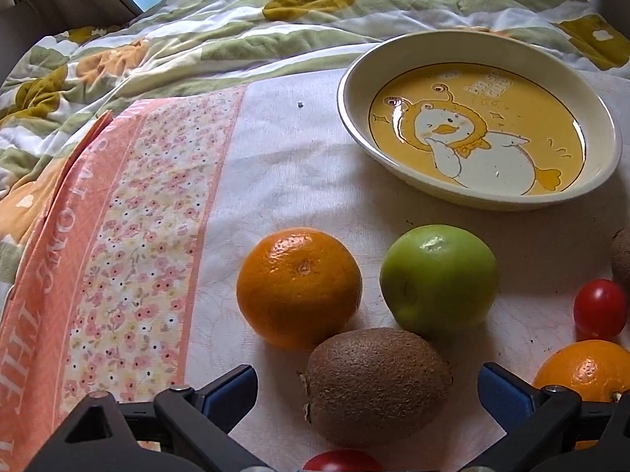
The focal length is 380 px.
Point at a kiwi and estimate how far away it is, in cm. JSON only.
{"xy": [374, 385], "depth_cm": 14.3}
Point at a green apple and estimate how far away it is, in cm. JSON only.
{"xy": [438, 276], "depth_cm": 15.4}
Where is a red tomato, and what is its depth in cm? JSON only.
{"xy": [600, 303], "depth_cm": 16.4}
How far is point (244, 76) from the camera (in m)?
0.634
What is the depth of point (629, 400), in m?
0.082
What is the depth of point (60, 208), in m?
0.246
